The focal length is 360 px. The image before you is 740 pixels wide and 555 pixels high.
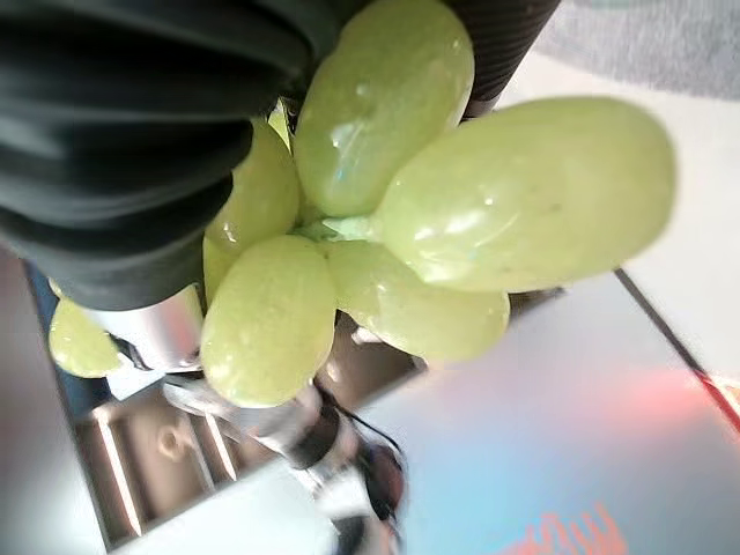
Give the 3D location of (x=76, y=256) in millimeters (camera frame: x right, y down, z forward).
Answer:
(-43, -6, 57)

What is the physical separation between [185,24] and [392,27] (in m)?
0.047

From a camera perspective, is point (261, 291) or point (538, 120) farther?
point (261, 291)

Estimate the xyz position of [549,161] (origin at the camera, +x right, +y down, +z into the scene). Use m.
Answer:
(0.023, -0.016, 0.043)

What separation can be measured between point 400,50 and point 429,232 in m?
0.040

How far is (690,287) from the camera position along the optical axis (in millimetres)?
1162

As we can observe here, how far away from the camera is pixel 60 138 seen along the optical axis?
0.042 metres

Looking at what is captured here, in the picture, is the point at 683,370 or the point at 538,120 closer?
the point at 538,120

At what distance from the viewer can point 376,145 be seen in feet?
0.272

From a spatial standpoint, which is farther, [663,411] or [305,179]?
[663,411]

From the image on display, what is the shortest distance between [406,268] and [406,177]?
0.064 ft

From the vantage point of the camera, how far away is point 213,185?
6.1cm

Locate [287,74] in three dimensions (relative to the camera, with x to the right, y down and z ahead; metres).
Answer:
(-0.011, -0.038, 0.063)

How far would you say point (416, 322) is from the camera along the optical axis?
3.40 inches

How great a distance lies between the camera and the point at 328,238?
89 millimetres

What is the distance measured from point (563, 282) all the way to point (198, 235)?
6.9 cm

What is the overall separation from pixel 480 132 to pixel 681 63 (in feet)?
3.903

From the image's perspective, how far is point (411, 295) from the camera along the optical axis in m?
0.082

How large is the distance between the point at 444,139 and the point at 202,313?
59mm

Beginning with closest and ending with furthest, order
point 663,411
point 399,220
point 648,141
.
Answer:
point 648,141 < point 399,220 < point 663,411

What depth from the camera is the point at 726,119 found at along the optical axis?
81.2cm

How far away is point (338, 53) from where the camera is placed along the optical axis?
80 mm

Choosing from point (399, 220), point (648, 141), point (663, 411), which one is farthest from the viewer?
point (663, 411)
